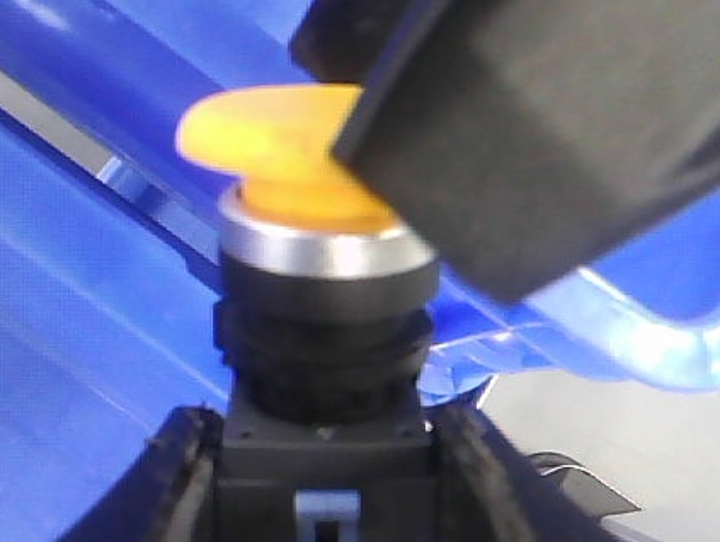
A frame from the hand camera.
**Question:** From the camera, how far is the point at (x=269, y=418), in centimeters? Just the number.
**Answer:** 11.6

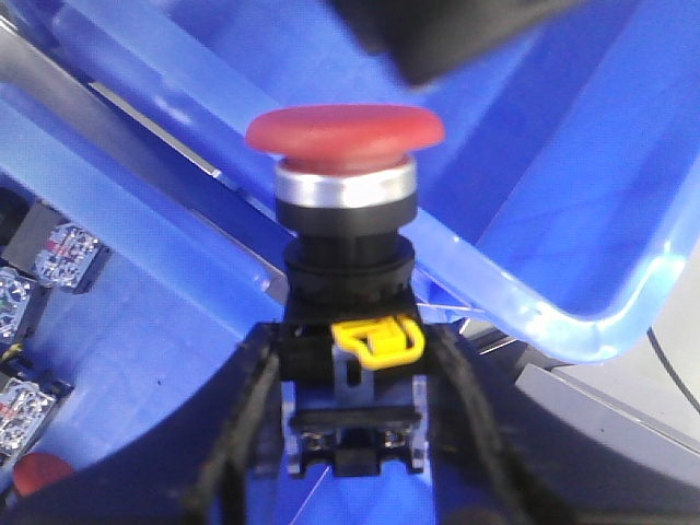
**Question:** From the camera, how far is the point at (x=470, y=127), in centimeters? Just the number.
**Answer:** 34.1

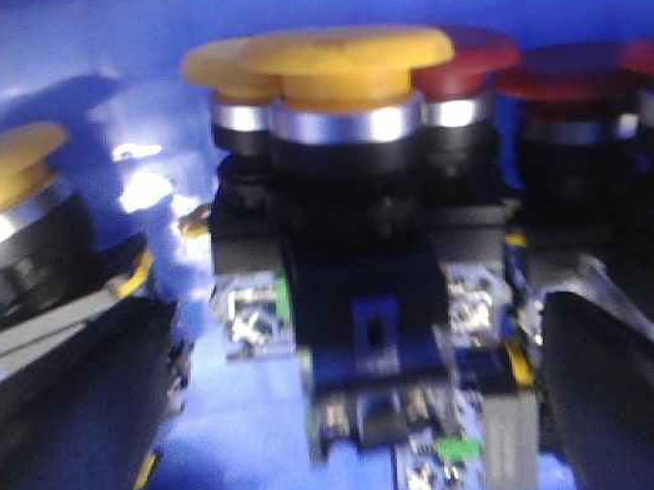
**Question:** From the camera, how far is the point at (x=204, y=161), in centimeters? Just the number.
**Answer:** 16.1

